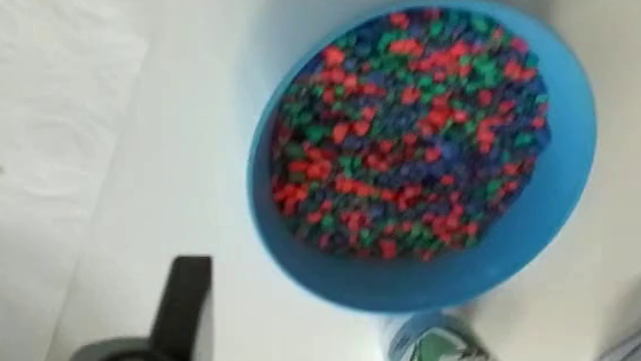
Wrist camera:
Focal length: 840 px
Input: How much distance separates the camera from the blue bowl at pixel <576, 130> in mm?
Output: 424
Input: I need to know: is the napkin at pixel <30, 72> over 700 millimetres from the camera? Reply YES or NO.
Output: NO
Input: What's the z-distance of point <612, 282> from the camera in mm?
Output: 558
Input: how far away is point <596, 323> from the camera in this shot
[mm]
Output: 574
